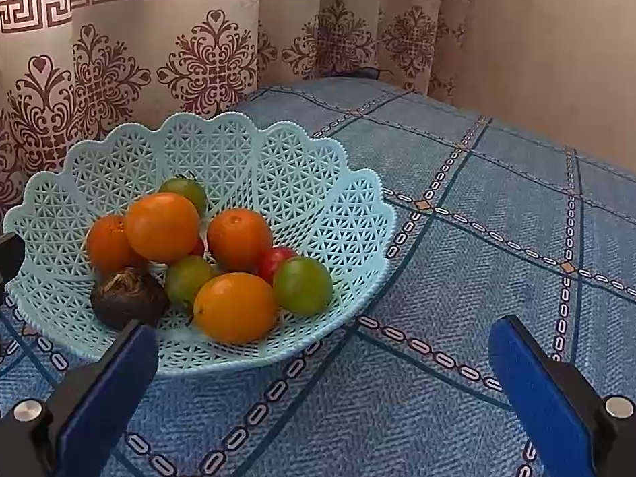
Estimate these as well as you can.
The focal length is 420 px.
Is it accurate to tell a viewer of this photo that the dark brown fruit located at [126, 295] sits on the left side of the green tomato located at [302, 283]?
Yes
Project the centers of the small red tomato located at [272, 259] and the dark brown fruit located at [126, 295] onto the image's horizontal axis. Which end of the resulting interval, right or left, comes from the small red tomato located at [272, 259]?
Right
